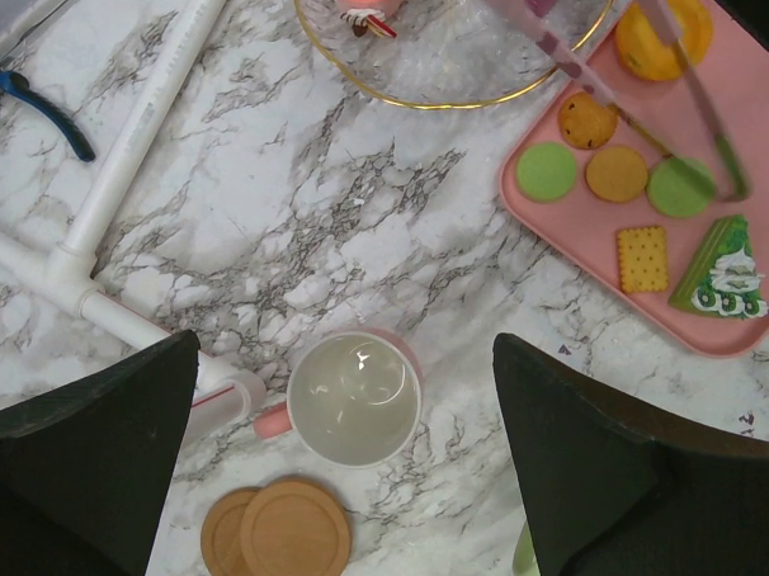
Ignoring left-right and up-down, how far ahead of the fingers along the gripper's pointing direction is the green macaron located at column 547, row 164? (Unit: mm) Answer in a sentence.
The axial distance from the jaws to the green macaron located at column 547, row 164 is 225 millimeters.
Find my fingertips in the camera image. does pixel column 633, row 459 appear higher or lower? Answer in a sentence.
In the camera image, pixel column 633, row 459 appears lower than the fingertips.
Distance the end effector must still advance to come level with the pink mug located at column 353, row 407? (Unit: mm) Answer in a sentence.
In the gripper's forward direction, the gap from the tips to the pink mug located at column 353, row 407 measures 89 millimeters.
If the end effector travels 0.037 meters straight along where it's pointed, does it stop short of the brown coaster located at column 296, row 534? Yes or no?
no
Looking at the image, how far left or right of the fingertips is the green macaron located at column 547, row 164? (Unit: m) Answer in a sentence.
The side-to-side move that centers the gripper on the green macaron located at column 547, row 164 is 0.142 meters to the right.
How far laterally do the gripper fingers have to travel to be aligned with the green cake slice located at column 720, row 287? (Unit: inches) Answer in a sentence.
To line the gripper up with the green cake slice located at column 720, row 287, it needs to move 9.5 inches to the right.
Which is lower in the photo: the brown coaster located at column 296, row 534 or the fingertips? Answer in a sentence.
The brown coaster located at column 296, row 534 is lower in the photo.
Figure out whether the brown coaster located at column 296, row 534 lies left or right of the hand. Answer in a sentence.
To bring the tool in line with the brown coaster located at column 296, row 534, nudge it left.
